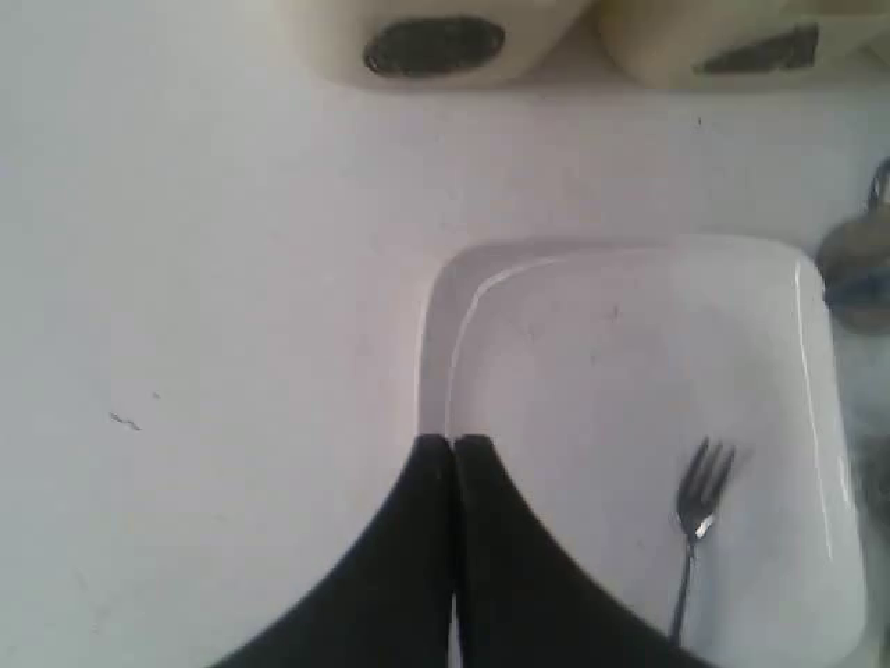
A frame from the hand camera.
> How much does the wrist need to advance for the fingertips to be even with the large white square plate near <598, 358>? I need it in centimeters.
23.0 cm or so.
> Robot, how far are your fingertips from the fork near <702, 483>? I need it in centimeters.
Estimated at 28.3 cm.
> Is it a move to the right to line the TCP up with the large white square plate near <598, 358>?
Yep.
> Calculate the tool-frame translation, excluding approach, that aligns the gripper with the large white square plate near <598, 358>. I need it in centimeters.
The gripper should go 8.1 cm to the right and 8.4 cm down.
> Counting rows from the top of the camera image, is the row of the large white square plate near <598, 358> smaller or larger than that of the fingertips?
The row number is smaller for the large white square plate near <598, 358>.
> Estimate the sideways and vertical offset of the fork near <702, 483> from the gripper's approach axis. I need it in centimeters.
The sideways and vertical offset from the gripper's axis to the fork near <702, 483> is 13.5 cm to the right and 14.3 cm down.
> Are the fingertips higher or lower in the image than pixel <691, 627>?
In the image, the fingertips appear higher than pixel <691, 627>.
